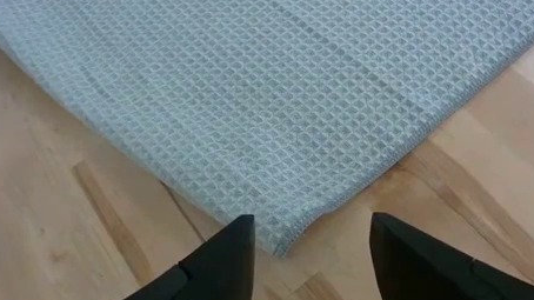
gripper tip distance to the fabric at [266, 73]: 17.5cm
